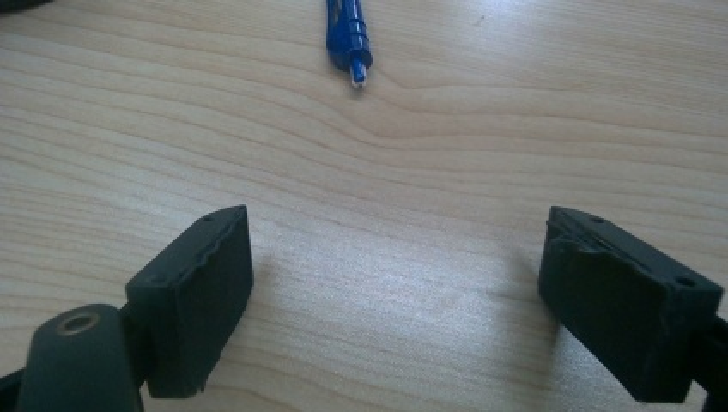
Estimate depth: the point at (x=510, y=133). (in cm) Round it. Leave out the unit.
13
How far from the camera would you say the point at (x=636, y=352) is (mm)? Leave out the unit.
63
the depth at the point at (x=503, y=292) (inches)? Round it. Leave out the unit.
4
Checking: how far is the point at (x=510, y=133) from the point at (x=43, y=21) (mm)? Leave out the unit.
196
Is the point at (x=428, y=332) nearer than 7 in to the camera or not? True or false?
true
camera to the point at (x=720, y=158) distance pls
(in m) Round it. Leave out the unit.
0.12
